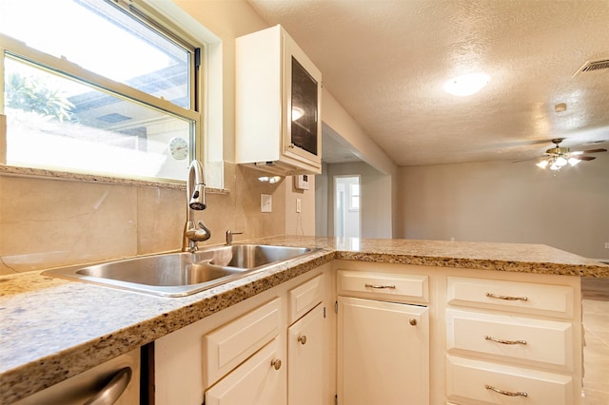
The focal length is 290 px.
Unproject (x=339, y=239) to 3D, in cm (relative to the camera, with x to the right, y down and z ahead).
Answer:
(22, 24, 185)

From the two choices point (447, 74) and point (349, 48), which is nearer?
point (349, 48)

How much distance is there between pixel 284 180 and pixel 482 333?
1.44 metres

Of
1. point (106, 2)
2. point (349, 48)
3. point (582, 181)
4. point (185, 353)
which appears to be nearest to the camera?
point (185, 353)

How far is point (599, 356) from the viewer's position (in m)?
2.28

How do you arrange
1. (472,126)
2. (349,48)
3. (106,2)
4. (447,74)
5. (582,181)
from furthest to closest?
1. (582,181)
2. (472,126)
3. (447,74)
4. (349,48)
5. (106,2)

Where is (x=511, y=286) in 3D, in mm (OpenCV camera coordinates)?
(787, 320, 1093)

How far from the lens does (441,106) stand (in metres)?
3.18

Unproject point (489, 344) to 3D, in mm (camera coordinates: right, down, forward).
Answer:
(714, 549, 1109)

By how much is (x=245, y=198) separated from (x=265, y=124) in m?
0.44

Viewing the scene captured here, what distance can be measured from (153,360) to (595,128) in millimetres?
5677

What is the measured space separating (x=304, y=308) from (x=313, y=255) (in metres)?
0.20

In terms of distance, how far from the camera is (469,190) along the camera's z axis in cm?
648

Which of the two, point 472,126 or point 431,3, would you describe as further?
point 472,126

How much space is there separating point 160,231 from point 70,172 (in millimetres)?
376

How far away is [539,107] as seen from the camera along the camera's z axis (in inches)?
124

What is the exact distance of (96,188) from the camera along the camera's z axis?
3.09ft

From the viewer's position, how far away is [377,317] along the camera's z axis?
1.29m

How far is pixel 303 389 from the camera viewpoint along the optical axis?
41.0 inches

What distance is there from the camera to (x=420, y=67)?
2.35 metres

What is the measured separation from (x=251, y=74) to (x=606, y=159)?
24.0 feet

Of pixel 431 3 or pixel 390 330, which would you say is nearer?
pixel 390 330

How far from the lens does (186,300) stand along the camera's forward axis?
56cm
